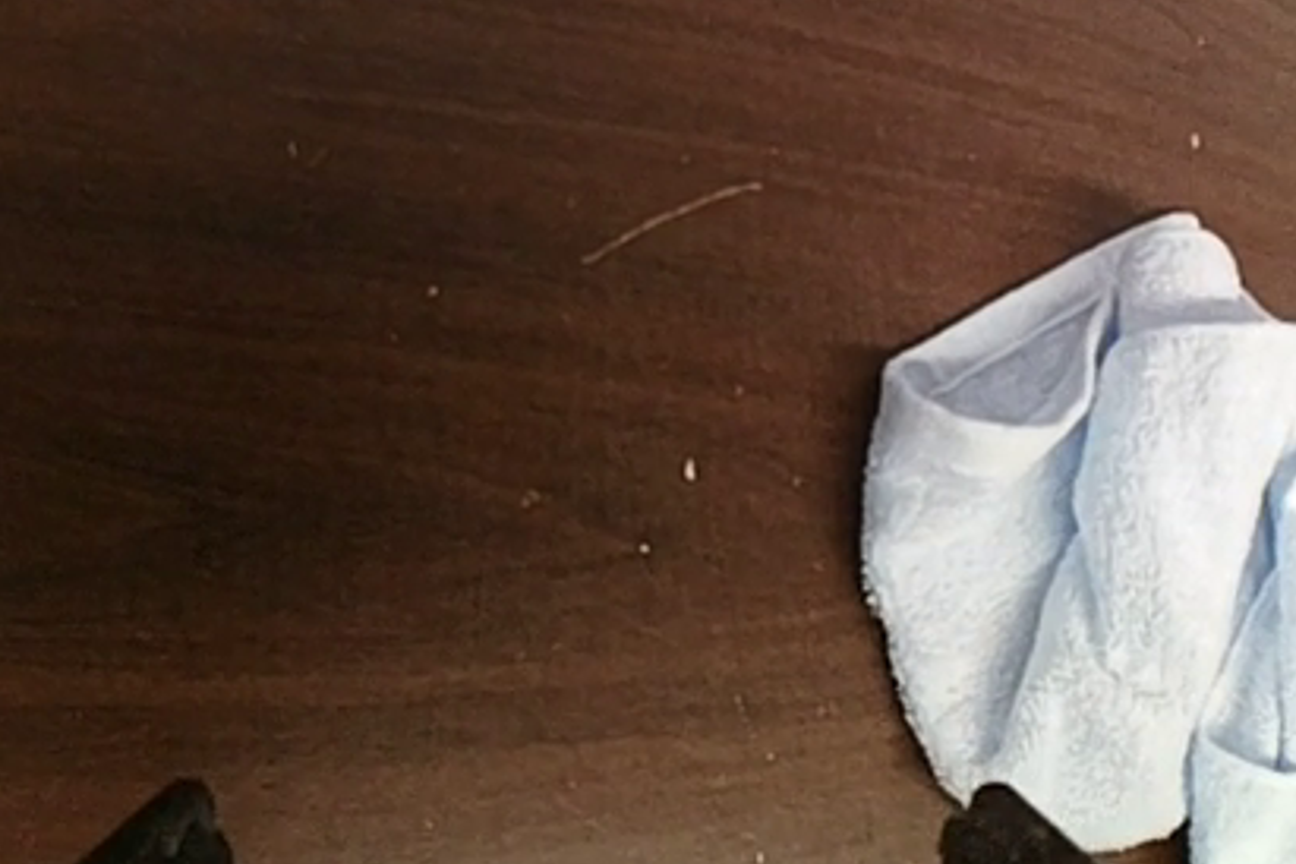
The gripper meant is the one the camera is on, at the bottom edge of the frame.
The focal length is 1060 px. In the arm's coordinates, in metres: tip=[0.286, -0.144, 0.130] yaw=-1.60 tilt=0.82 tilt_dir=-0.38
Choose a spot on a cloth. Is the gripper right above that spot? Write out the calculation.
Cloth: at (1136, 537)
Going straight down, the gripper lands at: (381, 741)
Offset right in the picture ≈ 0.179 m
Offset up in the picture ≈ 0.042 m
Picture right, in the arm's axes = (cos(yaw), sin(yaw)) = (cos(-1.60), sin(-1.60)) = (-0.029, -1.000)
Picture up, in the arm's axes = (-sin(yaw), cos(yaw)) = (1.000, -0.029)
Move = offset right * picture right + offset up * picture up = 0.179 * (-0.029, -1.000) + 0.042 * (1.000, -0.029) = (0.037, -0.180) m
Target = tip + move = (0.286, -0.144) + (0.037, -0.180) = (0.323, -0.324) m
Distance to move = sqrt(0.037^2 + (-0.180)^2) = 0.184 m
Lined up (within 0.02 m)? 0.184 >= 0.02, so no
